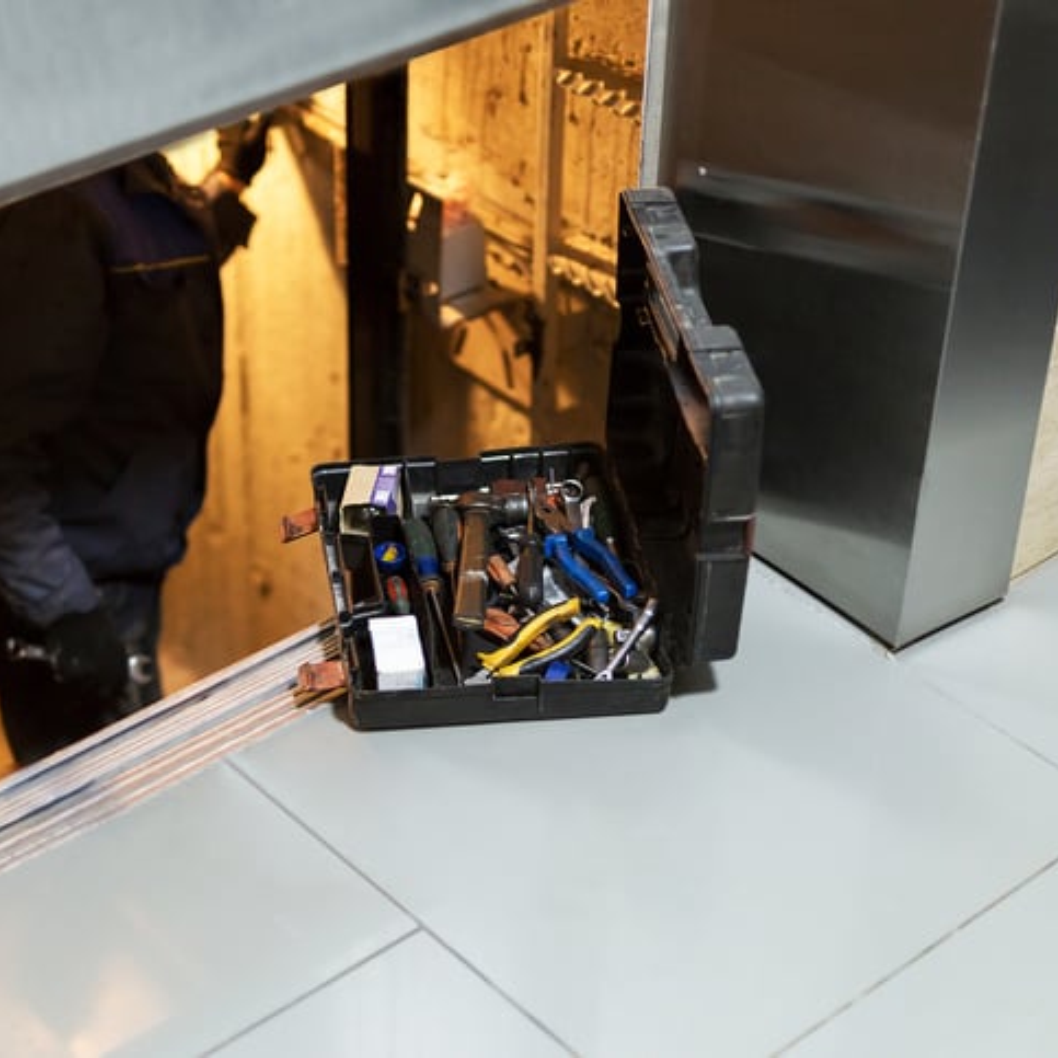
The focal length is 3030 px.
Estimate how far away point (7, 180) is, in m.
2.27
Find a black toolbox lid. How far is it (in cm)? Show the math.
Location: (684, 430)
Opposite edges: (649, 189), (710, 658)
Span in pixels = sqrt((710 - 649)^2 + (658 - 189)^2) = 473 px
Physical span: about 43.8 cm
Depth = focal length * physical span / span in pixels = 3030 * 43.8 / 473 = 280.6 cm
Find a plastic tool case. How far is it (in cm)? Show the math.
Location: (629, 478)
Opposite edges: (366, 728), (739, 342)
Span in pixels = sqrt((739 - 366)^2 + (728 - 342)^2) = 537 px
Physical span: about 50.6 cm
Depth = focal length * physical span / span in pixels = 3030 * 50.6 / 537 = 285.5 cm
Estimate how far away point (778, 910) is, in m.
2.70
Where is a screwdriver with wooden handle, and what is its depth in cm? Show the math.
Location: (430, 581)
Opposite edges: (412, 518), (458, 682)
Span in pixels = sqrt((458 - 412)^2 + (682 - 518)^2) = 170 px
Physical span: about 16.4 cm
Depth = focal length * physical span / span in pixels = 3030 * 16.4 / 170 = 292.3 cm
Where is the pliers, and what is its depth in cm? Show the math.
Location: (548, 653)
Opposite edges: (478, 673), (612, 621)
Span in pixels = sqrt((612 - 478)^2 + (673 - 621)^2) = 144 px
Physical span: about 13.5 cm
Depth = focal length * physical span / span in pixels = 3030 * 13.5 / 144 = 284.1 cm
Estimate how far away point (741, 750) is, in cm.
285.7
